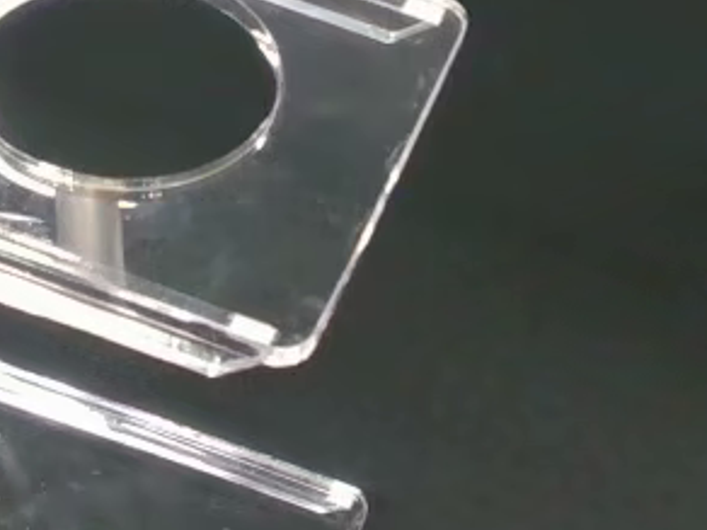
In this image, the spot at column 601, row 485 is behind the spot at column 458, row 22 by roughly 6.3 inches.
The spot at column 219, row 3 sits 8.7 inches from the camera.
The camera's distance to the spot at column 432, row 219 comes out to 17.3 inches.
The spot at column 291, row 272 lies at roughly 7.6 inches from the camera.
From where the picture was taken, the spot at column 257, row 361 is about 7.5 inches away.
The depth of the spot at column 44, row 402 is 15.2 inches.
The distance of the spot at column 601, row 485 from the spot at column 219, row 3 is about 8.3 inches.
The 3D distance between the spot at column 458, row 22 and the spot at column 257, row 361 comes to 2.7 inches.
